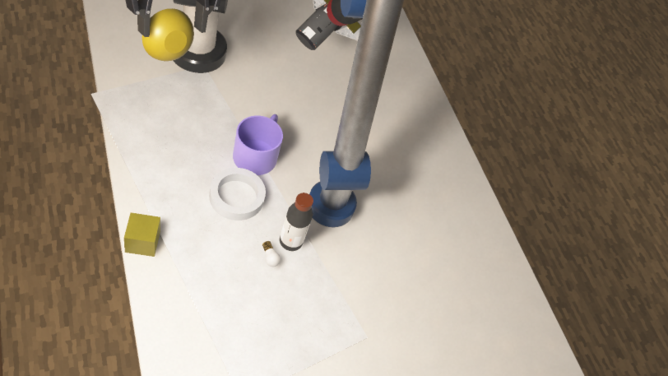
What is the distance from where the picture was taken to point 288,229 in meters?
1.202

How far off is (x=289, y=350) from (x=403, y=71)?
74.5cm

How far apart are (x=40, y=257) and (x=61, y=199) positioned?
203 millimetres

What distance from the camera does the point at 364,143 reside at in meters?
1.166

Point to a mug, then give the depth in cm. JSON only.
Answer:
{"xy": [257, 139], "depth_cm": 137.7}

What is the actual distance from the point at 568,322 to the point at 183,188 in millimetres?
1478

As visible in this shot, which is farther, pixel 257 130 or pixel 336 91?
pixel 336 91

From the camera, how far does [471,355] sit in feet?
3.989

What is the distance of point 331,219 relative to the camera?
1.277 meters

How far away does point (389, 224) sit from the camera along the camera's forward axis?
1.338 meters

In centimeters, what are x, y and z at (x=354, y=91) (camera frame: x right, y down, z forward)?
(3.4, -15.5, 109.4)

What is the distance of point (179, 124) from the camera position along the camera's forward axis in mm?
1363

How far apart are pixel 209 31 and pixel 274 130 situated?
0.257 meters

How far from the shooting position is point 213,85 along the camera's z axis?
1.441m

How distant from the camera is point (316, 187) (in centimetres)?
130.7

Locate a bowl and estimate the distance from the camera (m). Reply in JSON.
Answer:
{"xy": [169, 34], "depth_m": 0.975}

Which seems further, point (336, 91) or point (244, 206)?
point (336, 91)

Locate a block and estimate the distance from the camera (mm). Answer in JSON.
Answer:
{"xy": [141, 234], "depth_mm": 1149}

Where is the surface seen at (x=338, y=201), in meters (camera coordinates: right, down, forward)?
(0.008, 0.024, 1.261)

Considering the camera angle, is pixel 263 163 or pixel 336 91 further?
pixel 336 91
